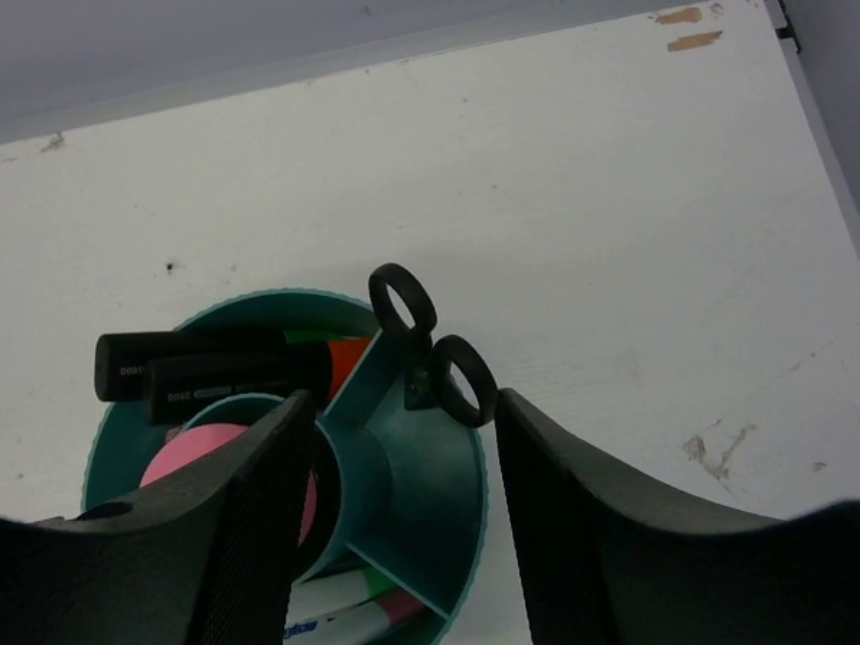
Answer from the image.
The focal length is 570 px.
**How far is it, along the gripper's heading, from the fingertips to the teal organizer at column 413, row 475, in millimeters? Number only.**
31

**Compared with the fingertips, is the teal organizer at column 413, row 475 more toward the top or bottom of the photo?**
bottom

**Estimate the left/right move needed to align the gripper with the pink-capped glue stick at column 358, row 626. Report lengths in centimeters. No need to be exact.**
2 to the left

